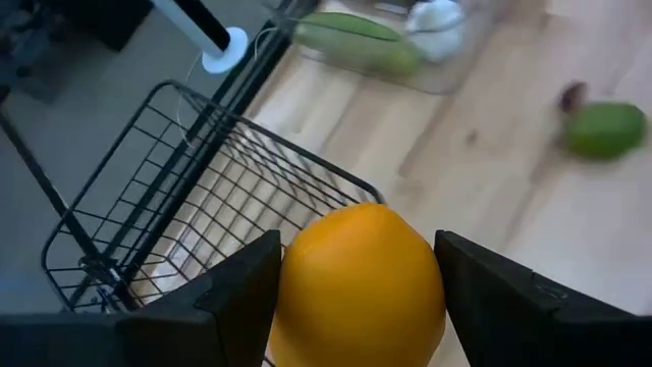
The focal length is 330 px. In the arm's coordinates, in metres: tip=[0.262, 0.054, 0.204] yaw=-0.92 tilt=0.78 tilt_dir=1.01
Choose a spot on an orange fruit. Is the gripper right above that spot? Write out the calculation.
Orange fruit: pixel (359, 280)
Where the gripper would land: (359, 244)
Error right in the picture ≈ 0.005 m
Error up in the picture ≈ -0.014 m
Picture right, in the arm's axes = (cos(yaw), sin(yaw)) = (cos(-0.92), sin(-0.92)) = (0.606, -0.796)
Picture up, in the arm's axes = (-sin(yaw), cos(yaw)) = (0.796, 0.606)
Move = error right × picture right + error up × picture up = 0.005 × (0.606, -0.796) + (-0.014) × (0.796, 0.606) = (-0.008, -0.012) m
New position = tip + move = (0.262, 0.054) + (-0.008, -0.012) = (0.254, 0.042) m
Distance to move = √((-0.008)² + (-0.012)²) = 0.014 m
Lined up (within 0.02 m)? 0.014 < 0.02, so yes
